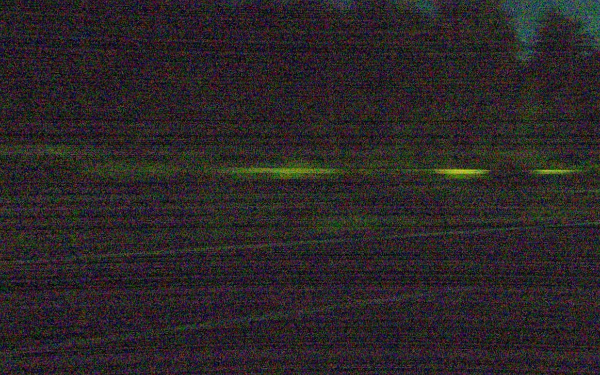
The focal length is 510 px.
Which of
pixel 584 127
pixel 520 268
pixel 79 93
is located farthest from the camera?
pixel 584 127

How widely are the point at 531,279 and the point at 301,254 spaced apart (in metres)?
3.62

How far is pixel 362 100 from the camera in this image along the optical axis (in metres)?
36.9

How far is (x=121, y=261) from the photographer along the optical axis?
797 centimetres

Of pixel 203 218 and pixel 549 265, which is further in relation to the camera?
pixel 203 218

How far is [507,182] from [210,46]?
28.5 meters

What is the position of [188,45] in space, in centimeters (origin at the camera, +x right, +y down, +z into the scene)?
(-703, -878, 3368)

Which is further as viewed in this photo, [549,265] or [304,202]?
[304,202]

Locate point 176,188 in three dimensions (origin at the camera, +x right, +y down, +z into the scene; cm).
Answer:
(-247, 1, 1090)

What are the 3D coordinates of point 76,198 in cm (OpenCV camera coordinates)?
(-414, 18, 1029)

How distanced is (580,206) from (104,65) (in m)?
26.6

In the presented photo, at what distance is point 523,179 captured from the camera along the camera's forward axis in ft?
50.2

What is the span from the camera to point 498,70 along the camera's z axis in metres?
42.6

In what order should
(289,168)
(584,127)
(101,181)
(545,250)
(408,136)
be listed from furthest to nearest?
(584,127)
(408,136)
(289,168)
(101,181)
(545,250)

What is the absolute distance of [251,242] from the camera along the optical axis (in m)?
9.68

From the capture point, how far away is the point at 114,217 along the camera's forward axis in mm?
10387

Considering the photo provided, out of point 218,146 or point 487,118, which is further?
point 487,118

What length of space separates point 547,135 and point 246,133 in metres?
30.1

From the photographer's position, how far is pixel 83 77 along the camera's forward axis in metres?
30.7

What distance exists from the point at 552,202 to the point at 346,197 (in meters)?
6.71

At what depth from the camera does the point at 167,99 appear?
32.3 m

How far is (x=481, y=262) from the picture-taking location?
750 centimetres

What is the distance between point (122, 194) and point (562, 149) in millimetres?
47951
